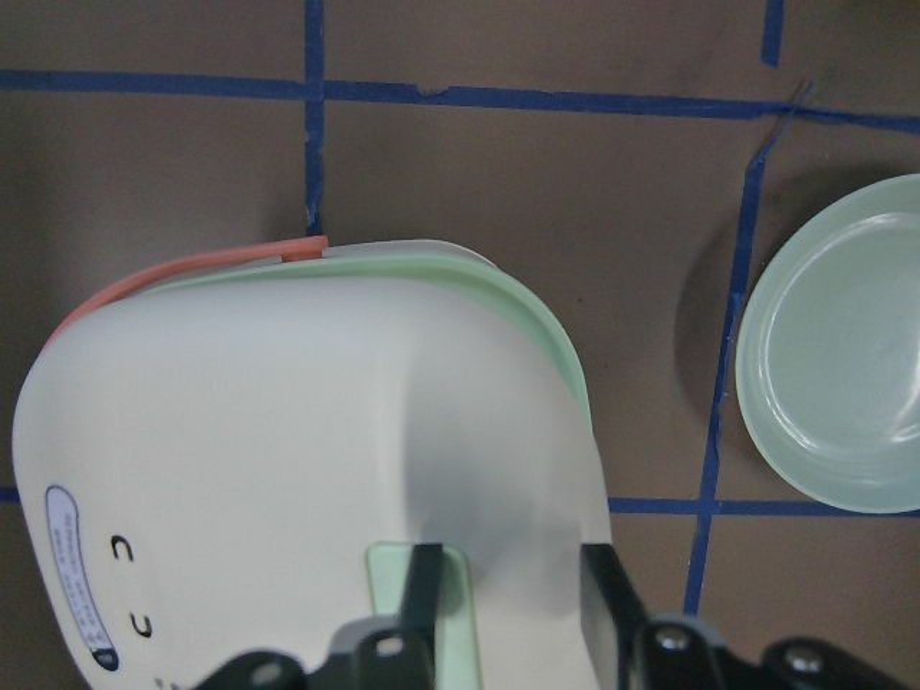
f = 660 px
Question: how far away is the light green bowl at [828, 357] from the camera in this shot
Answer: 38.7 centimeters

